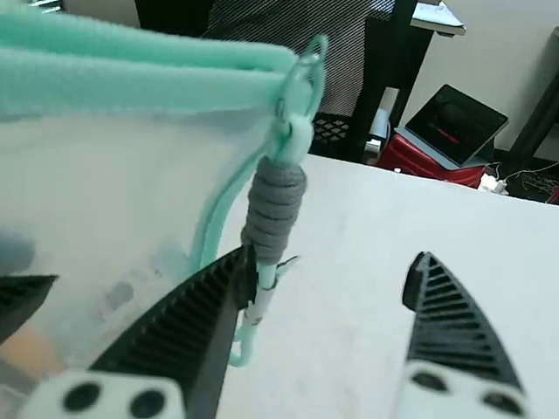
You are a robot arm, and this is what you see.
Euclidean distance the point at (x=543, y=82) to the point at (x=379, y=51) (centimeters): 152.5
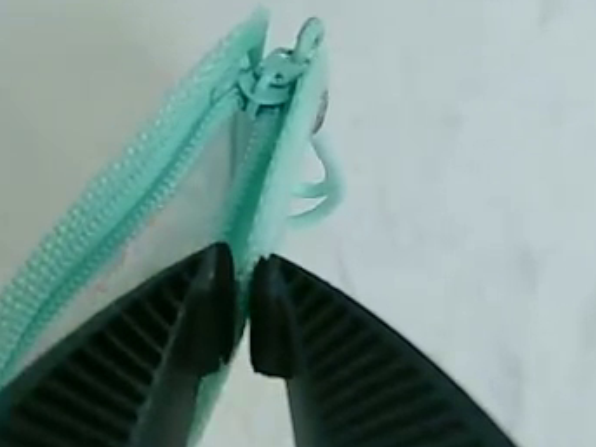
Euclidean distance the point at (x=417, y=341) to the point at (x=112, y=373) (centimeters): 23.5
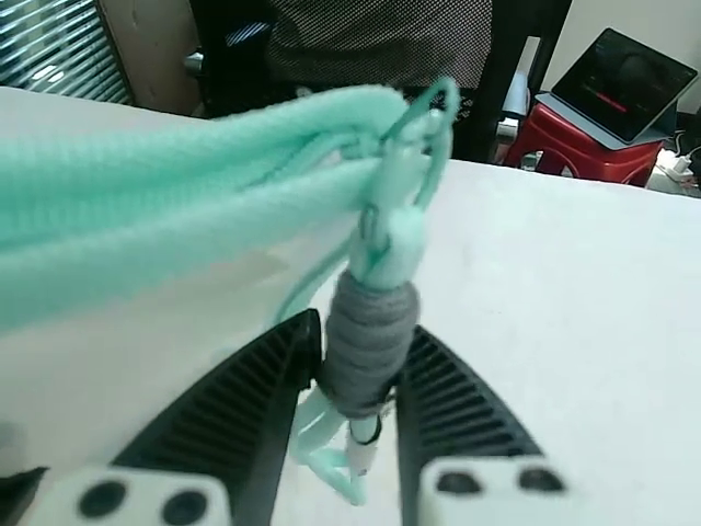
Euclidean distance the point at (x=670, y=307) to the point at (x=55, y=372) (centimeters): 38.6
